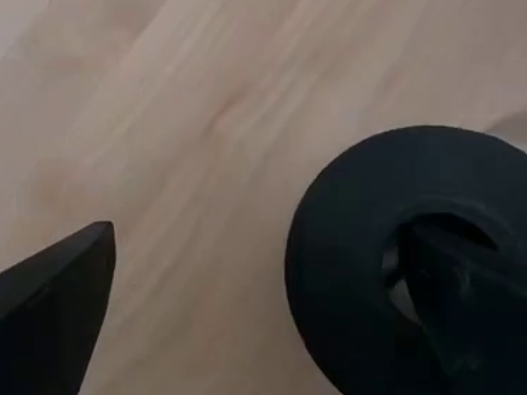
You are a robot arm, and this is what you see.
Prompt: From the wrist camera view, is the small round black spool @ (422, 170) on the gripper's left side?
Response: no

